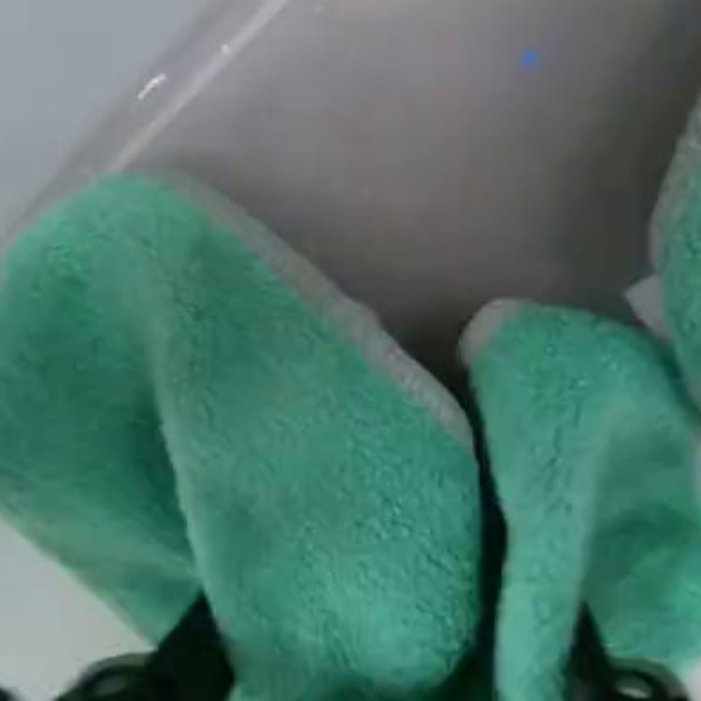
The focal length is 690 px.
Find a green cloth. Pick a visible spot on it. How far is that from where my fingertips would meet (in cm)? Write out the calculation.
Where the fingertips would meet: at (396, 607), depth ≈ 15.6 cm
Green cloth: at (166, 400), depth ≈ 12.0 cm
Forward = object depth - fingertip depth = 12.0 - 15.6 = -3.6 cm
Right of the fingertips ≈ -3.8 cm
Down from the fingertips ≈ -4.8 cm
Straight-line distance = √(forward² + right² + down²) = √((-3.6)² + (-3.8)² + (-4.8)²) = 7.1 cm
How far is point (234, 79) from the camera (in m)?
0.135
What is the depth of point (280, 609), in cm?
12.0
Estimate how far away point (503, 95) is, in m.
0.130
